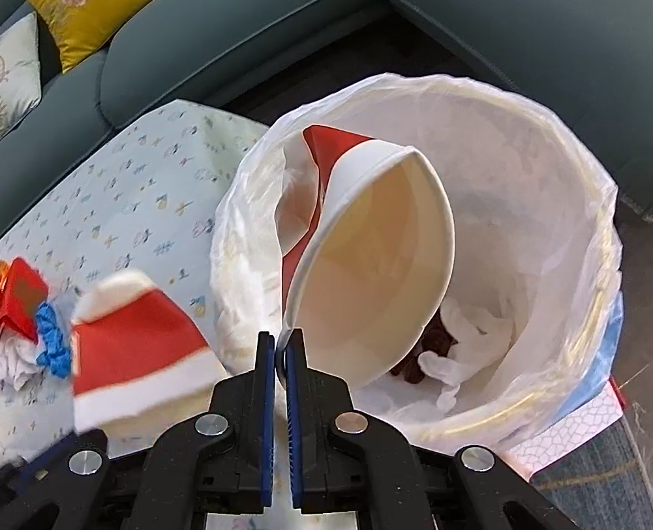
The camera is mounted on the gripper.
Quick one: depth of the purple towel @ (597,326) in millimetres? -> I can't see the purple towel here.
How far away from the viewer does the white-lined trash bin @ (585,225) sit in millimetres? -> 201 millimeters
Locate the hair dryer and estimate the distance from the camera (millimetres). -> No hair dryer in view, so I can't say.
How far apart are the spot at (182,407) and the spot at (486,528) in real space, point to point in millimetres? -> 170 millimeters
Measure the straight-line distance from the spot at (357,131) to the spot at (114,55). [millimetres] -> 861 millimeters
